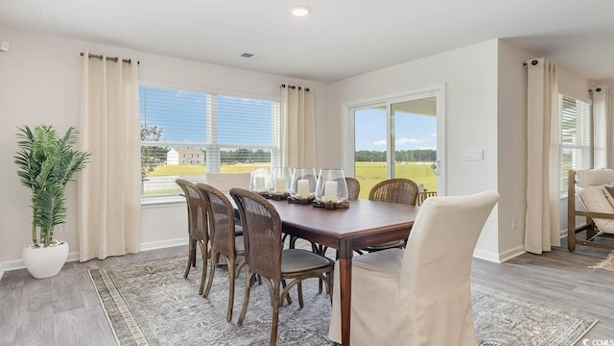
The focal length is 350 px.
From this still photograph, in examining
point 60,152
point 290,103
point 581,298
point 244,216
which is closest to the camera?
point 244,216

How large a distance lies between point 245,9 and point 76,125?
7.40 feet

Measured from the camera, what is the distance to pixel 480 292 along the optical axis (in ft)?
9.29

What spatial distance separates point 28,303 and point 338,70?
4.22m

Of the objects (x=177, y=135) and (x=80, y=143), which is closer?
(x=80, y=143)

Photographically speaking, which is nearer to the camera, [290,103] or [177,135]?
[177,135]

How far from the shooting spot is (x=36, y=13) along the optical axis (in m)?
3.03

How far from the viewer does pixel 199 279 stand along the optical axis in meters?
3.18

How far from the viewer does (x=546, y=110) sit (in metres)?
4.04

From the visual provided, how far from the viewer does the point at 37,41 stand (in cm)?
353

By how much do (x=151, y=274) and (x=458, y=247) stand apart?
276 centimetres

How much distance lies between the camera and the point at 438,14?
3.05 metres

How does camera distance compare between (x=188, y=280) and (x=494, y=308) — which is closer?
(x=494, y=308)

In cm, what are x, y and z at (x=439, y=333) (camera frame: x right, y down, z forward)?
(66, 80, 174)

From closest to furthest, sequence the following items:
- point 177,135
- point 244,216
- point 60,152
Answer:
point 244,216 < point 60,152 < point 177,135

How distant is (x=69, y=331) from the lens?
221 centimetres

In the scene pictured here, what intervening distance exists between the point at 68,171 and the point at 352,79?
3875 millimetres

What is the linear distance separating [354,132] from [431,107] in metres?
1.45

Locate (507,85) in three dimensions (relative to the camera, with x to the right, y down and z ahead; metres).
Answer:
(2.16, -0.95, 3.79)

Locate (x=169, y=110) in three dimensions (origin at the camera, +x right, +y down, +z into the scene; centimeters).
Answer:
(-172, -79, 439)

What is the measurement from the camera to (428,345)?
1689mm

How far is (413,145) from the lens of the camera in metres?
4.62

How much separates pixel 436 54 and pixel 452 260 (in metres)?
3.15
